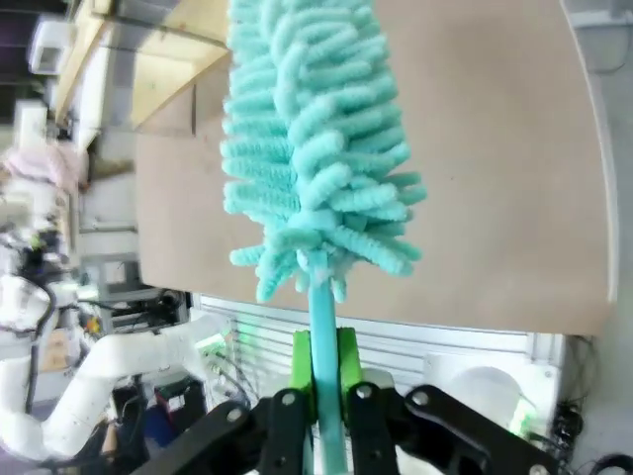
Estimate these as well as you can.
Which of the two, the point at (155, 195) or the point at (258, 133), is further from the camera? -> The point at (155, 195)
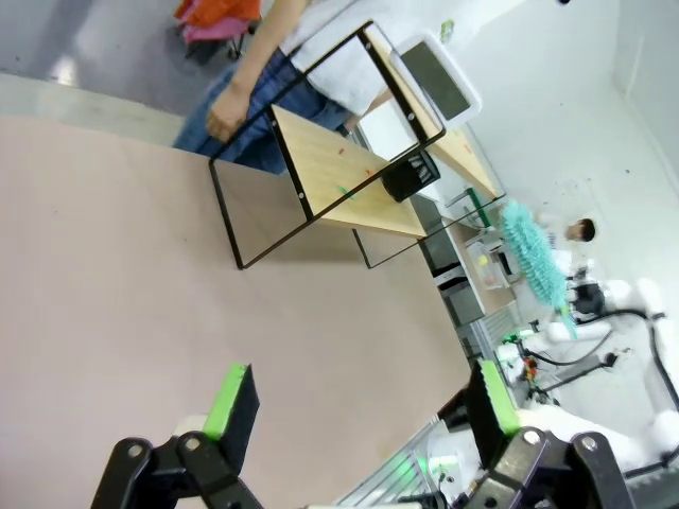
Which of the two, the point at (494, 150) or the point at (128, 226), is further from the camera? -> The point at (494, 150)
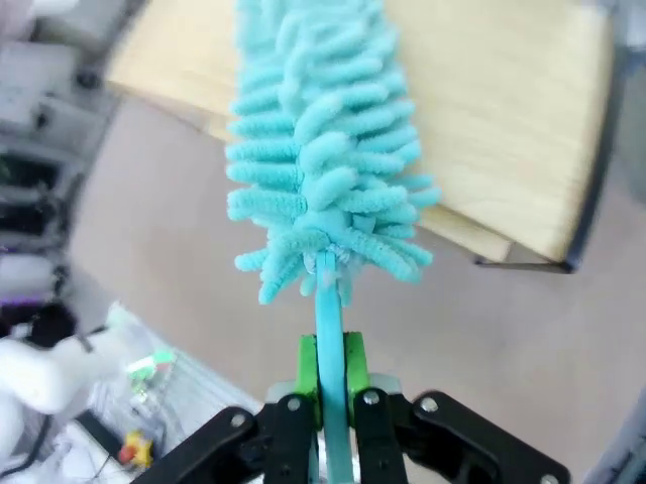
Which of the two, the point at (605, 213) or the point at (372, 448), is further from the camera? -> The point at (605, 213)
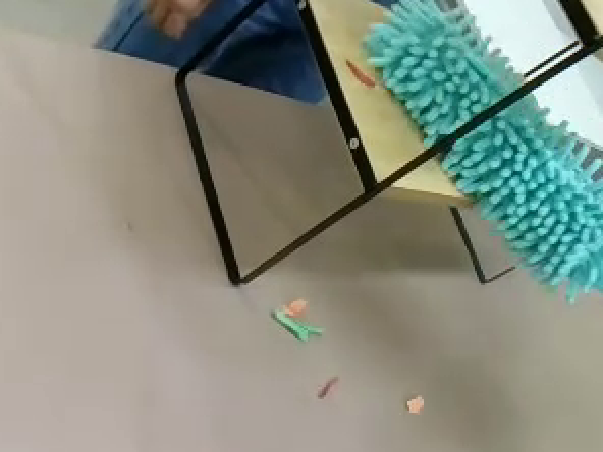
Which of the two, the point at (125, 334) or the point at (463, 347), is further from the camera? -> The point at (463, 347)
